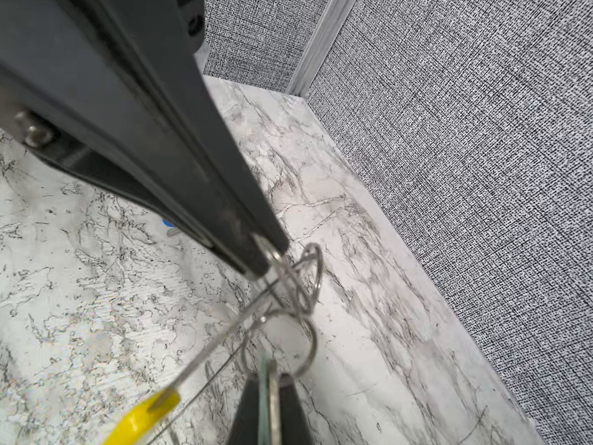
The camera is separated from pixel 197,340 by 29 centimetres.
Pixel 351,285 sits 45 centimetres from the camera.
In this image, the depth of pixel 458,112 is roughly 56 centimetres.
The estimated distance from pixel 458,112 to pixel 197,340 is 57 centimetres.
Pixel 482,177 appears at a camera distance of 54 centimetres.
The distance between the lens and pixel 176,333 is 28 centimetres.
The Euclidean distance from pixel 476,302 to pixel 351,285 measures 27 centimetres.
